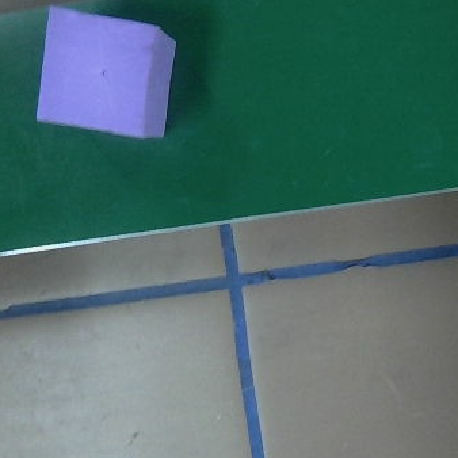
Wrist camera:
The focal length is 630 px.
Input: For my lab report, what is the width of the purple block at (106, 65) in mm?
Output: 68mm
